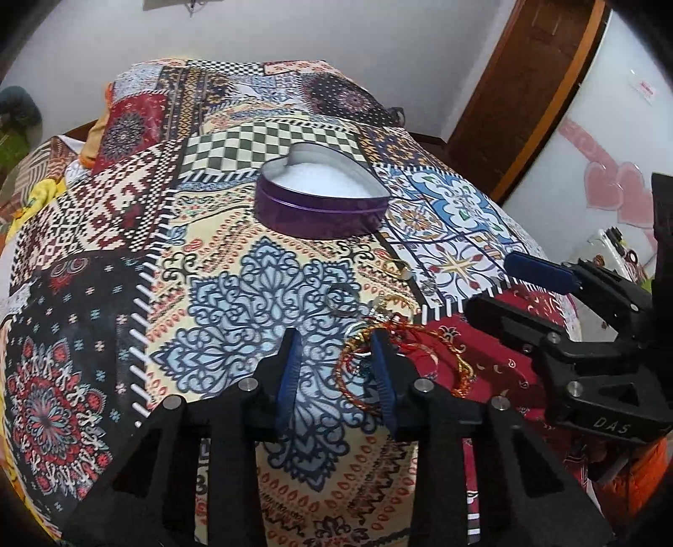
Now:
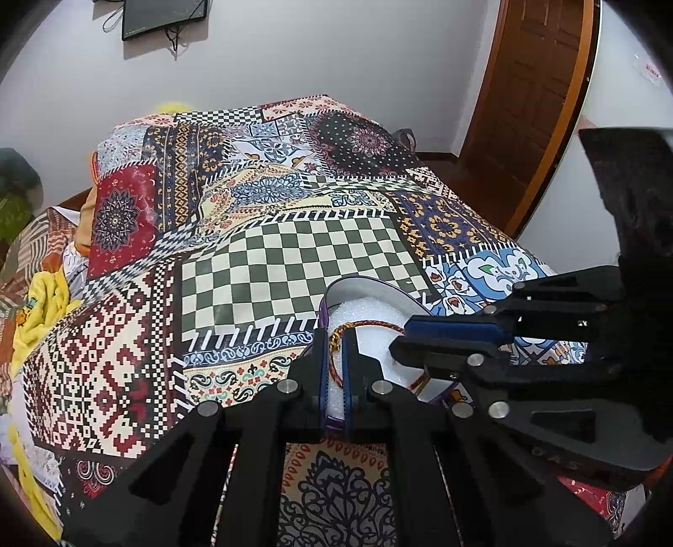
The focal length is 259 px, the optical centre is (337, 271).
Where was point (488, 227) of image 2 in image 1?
[440, 162]
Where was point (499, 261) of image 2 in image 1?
[443, 180]
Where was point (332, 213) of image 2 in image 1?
[308, 124]
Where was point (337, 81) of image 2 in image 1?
[339, 54]
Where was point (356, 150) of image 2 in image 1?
[342, 106]
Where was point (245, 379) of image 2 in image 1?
[220, 199]
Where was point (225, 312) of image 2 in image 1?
[216, 161]
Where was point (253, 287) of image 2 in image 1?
[240, 151]
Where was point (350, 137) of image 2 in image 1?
[338, 95]
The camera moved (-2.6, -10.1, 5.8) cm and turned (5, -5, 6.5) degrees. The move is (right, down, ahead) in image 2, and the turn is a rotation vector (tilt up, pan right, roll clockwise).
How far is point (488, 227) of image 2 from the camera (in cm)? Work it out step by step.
In image 1: (440, 162)
Lens distortion: too large to triangulate
Depth ≈ 30.5 cm
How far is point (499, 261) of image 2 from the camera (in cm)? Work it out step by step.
In image 1: (443, 180)
Lens distortion: too large to triangulate
Depth ≈ 25.0 cm
